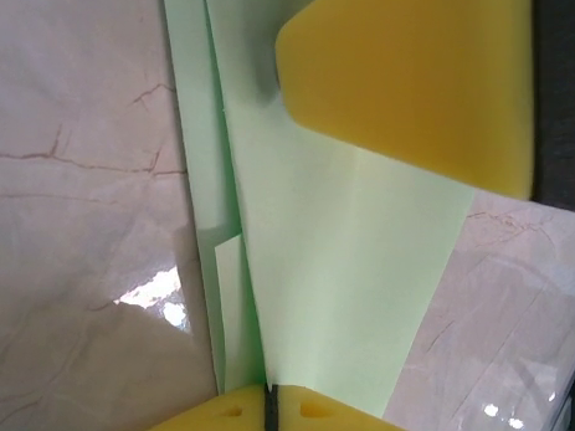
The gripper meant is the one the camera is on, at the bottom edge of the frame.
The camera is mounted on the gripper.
Gripper needs to face the paper at [244, 367]. What's the shift across and up/down? I need it in m. left: 0.005 m, then up: 0.010 m
